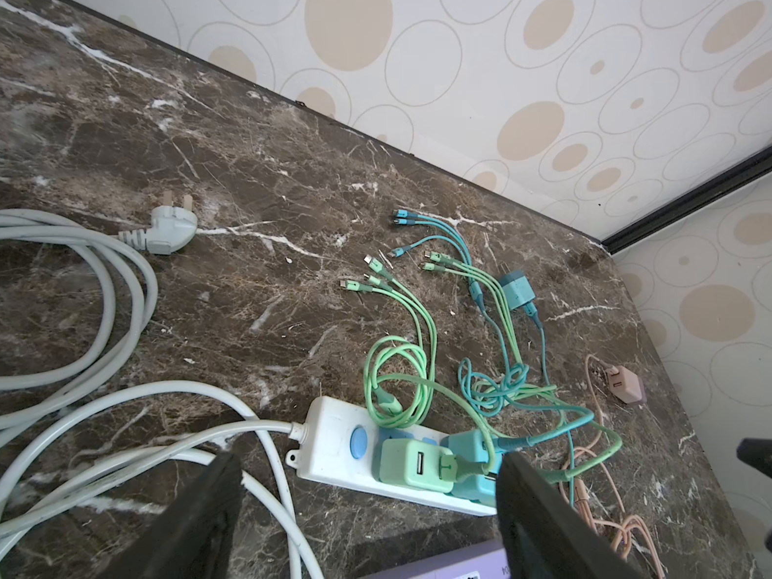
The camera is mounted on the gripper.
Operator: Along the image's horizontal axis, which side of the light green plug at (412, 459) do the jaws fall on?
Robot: Left.
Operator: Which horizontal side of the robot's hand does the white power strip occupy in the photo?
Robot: Left.
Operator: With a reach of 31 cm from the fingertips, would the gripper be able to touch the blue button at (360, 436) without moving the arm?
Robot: Yes.
